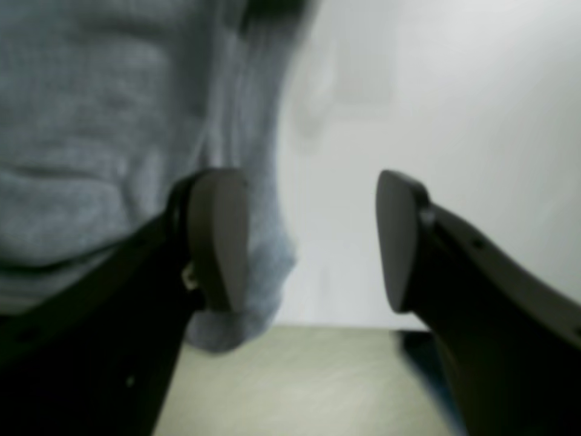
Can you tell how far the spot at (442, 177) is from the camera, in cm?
19.7 cm.
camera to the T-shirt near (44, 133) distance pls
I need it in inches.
The T-shirt near (44, 133) sits about 6.9 in away.
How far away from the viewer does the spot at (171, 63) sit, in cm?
17.7 cm or so.
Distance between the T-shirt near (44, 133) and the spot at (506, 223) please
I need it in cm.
That's roughly 26.9 cm.
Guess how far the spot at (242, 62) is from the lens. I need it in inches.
Roughly 7.0 in.
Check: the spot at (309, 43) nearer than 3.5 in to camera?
nope
